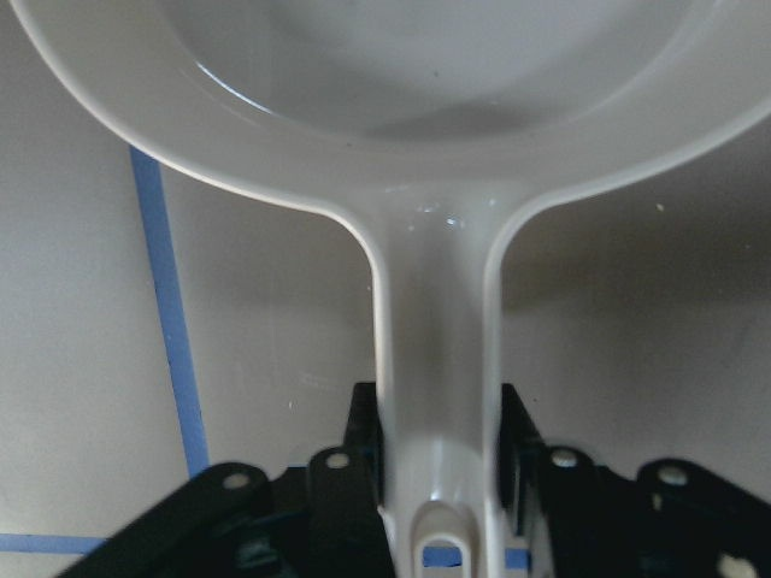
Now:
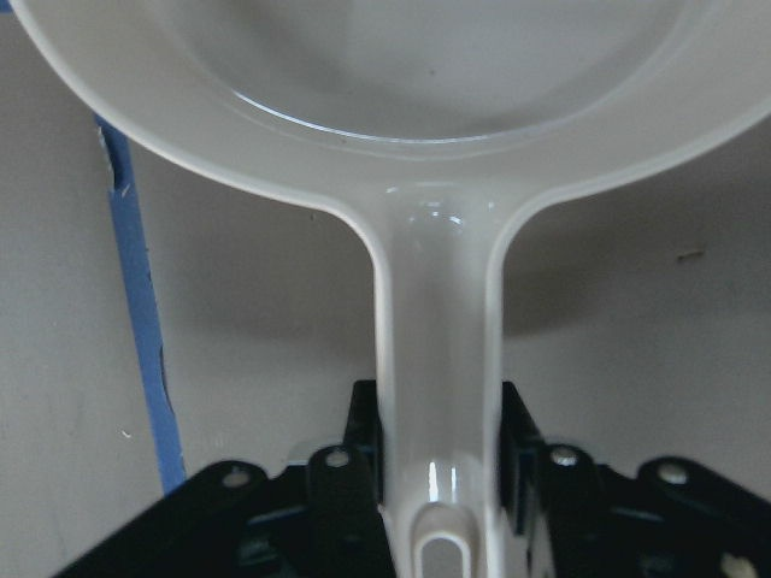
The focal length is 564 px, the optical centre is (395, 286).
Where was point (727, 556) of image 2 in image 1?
on the gripper
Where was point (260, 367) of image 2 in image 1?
out of view
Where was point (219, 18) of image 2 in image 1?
out of view
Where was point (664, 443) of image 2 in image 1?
out of view
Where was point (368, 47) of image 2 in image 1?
out of view
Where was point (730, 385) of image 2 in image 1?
out of view
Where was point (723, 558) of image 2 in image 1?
on the gripper
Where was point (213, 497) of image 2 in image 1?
on the gripper
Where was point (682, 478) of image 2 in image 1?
on the gripper
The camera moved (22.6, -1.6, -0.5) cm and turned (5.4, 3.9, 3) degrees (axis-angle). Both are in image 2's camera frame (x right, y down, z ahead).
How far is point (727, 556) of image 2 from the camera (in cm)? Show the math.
Match in image 1: it moves with the camera, so can't triangulate
Estimated depth ≈ 9.1 cm
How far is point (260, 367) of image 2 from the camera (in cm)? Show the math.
Match in image 1: out of view, so can't triangulate
Estimated depth ≈ 20.7 cm
